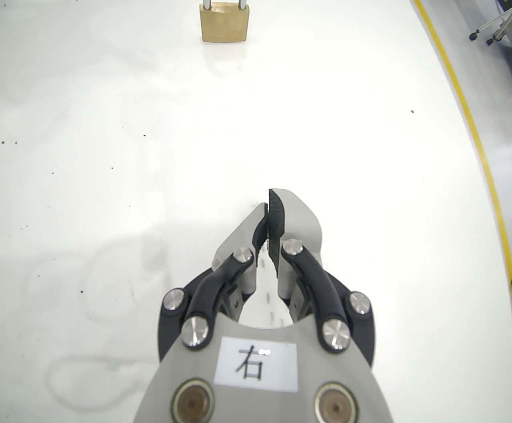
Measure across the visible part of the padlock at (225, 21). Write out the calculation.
Real span ≈ 4.4 cm
Edges: (201, 21), (248, 21)
Span in the image = 248 − 201 = 47 px
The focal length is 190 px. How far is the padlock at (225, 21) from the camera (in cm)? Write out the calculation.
Distance = focal length × real span / span in the image = 190 × 4.4 / 47 = 17.8 cm
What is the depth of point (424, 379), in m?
0.179
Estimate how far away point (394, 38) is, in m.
0.235
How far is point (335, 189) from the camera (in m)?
0.187
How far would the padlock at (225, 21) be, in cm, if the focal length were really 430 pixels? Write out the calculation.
Distance = focal length × real span / span in the image = 430 × 4.4 / 47 = 40.3 cm
